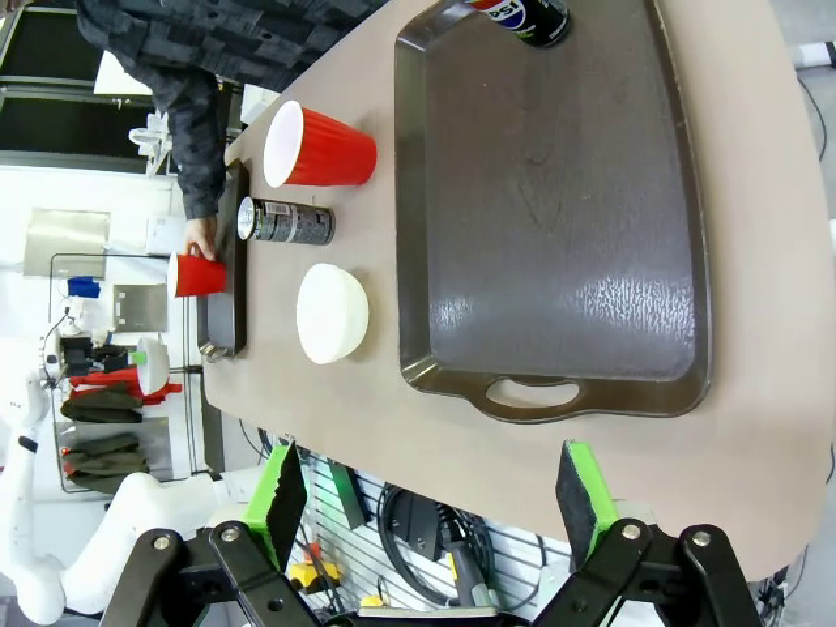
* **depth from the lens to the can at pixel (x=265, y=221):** 0.532 m.
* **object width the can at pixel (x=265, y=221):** 0.048 m.
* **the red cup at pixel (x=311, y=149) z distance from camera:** 0.459 m.
